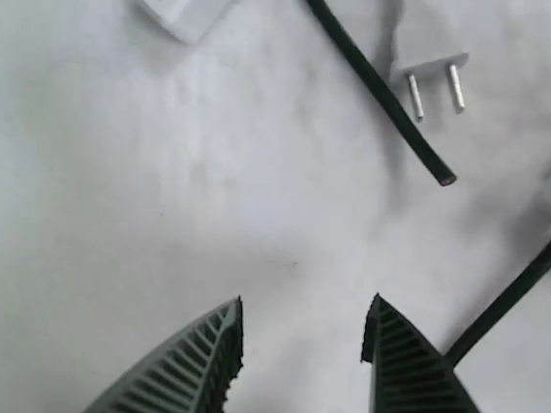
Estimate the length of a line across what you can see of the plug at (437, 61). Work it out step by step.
Real span ≈ 2.2 cm
Opposite edges: (395, 58), (465, 63)
Span in the image = √((465 − 395)² + (63 − 58)²) = 70 px
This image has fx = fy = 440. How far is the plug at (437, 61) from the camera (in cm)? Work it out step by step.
Depth = focal length × real span ÷ span in the image = 440 × 2.2 ÷ 70 = 13.8 cm
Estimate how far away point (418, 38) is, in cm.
13.2
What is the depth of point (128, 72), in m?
0.16
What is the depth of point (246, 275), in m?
0.15
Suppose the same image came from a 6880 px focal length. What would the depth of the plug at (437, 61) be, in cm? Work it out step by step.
Depth = focal length × real span ÷ span in the image = 6880 × 2.2 ÷ 70 = 216.2 cm
